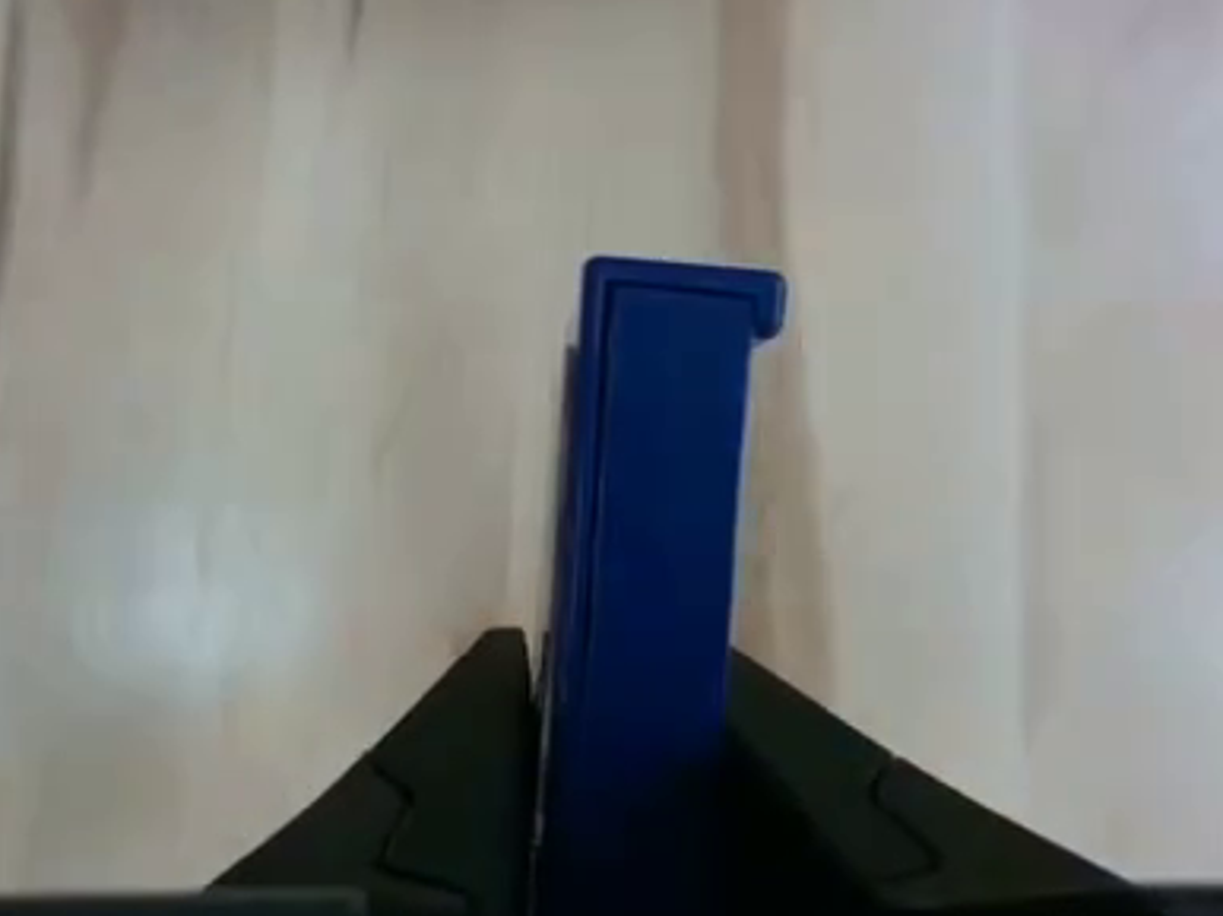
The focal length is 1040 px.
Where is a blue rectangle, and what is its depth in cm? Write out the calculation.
Pixel: (673, 315)
Edge pixels: (550, 646), (727, 660)
Apparent size = sqrt((727 - 550)**2 + (660 - 646)**2) = 178 px
Actual size ~ 1.5 cm
Depth = focal length * actual size / apparent size = 1040 * 1.5 / 178 = 8.8 cm
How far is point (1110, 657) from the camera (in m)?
0.18
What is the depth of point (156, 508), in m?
0.16
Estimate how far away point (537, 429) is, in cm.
17.1
